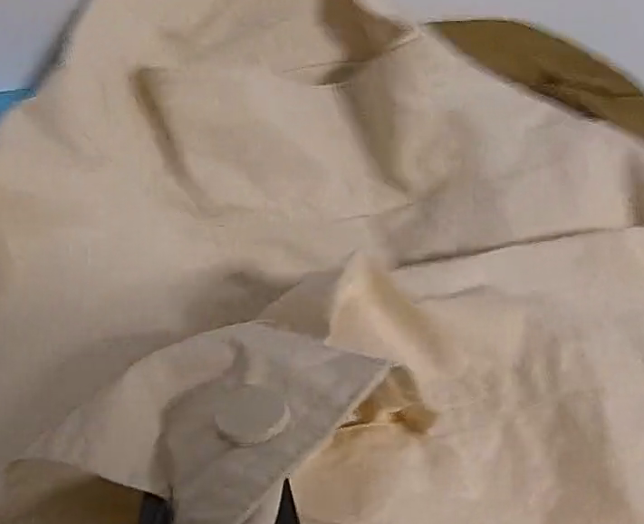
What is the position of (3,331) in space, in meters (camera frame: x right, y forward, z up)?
(-0.091, 0.141, -0.018)

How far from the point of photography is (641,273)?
0.736 ft

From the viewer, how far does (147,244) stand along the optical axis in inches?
6.84

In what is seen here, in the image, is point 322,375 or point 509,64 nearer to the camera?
point 322,375

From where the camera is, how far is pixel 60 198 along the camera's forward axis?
166mm

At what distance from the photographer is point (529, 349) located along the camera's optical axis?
0.181m

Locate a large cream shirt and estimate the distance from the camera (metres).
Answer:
(482,367), 0.172 metres

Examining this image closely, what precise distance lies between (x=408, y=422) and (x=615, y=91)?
0.271 m

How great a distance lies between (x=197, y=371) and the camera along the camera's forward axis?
115 mm

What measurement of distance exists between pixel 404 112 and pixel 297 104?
0.149 feet

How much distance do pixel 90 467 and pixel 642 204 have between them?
0.934ft

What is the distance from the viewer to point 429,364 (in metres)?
0.162

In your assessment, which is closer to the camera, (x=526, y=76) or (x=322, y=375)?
(x=322, y=375)

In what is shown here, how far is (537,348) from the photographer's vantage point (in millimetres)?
181

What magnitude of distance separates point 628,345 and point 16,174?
231 mm

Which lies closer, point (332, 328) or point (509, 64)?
point (332, 328)

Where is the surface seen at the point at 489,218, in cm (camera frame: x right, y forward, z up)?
(6.8, 21.9, 1.9)

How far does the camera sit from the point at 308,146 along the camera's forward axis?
0.697 ft
